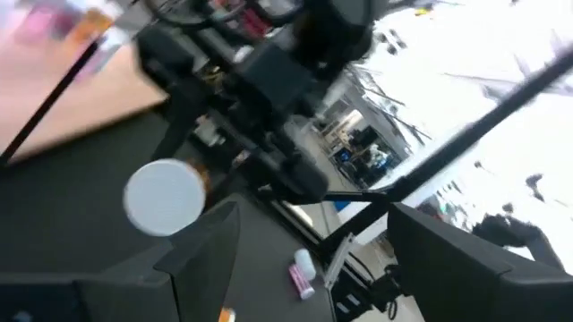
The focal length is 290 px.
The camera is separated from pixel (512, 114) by 64 centimetres.
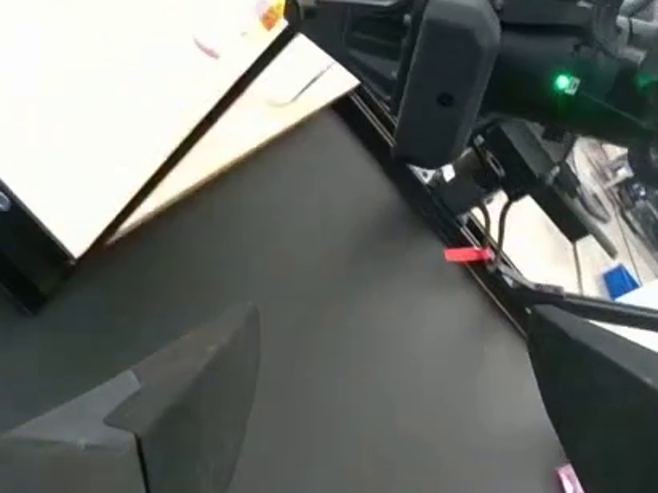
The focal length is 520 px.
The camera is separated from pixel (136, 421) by 6 centimetres.
